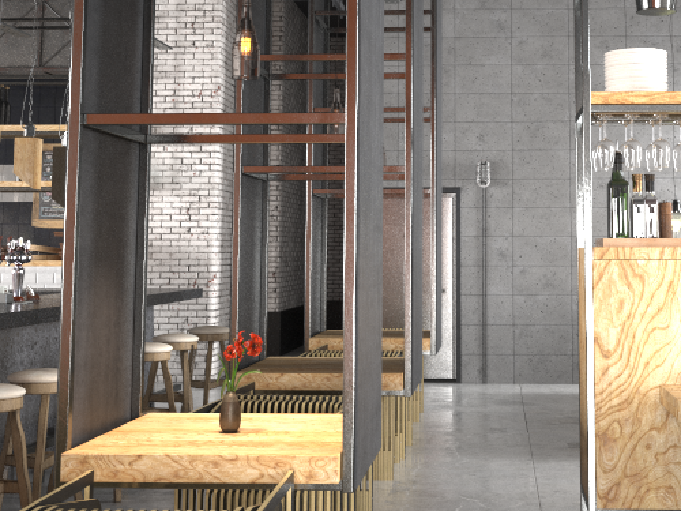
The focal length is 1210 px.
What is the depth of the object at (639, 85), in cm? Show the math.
Endpoints: (604, 85), (667, 85)
Actual size ≈ 33.6 cm
Size in pixels = 667 - 604 = 63 px
Distance from the camera = focal length × actual size / size in pixels = 1210 × 33.6 / 63 = 645.3 cm
